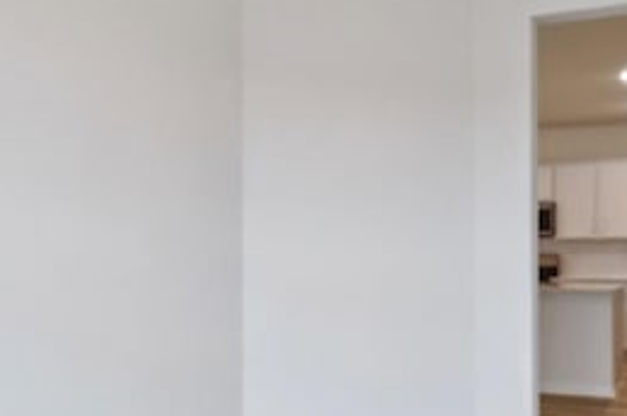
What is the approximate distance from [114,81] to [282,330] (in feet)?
3.68

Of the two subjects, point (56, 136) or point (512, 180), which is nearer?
point (56, 136)

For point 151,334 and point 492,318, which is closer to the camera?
point 151,334

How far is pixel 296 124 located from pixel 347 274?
2.05ft

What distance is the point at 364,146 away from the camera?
2.83m

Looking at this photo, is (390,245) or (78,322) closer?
(78,322)

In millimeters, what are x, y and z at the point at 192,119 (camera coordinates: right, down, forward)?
(-409, -303, 2513)

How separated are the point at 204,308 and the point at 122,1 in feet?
3.44

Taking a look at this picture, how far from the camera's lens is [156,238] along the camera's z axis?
7.66ft

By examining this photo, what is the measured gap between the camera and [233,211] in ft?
8.83

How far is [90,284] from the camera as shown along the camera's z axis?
210cm

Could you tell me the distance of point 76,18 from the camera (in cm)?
210

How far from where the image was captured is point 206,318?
2540mm

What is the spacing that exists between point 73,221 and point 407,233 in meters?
1.33

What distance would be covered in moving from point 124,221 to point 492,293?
1515 millimetres

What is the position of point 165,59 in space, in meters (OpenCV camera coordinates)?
(-0.48, -0.49, 2.41)

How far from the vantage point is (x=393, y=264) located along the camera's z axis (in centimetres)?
284

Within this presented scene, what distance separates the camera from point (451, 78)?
116 inches

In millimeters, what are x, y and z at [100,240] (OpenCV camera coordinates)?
(-614, 99, 2137)

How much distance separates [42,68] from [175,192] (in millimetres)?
599

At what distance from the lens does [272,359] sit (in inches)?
108
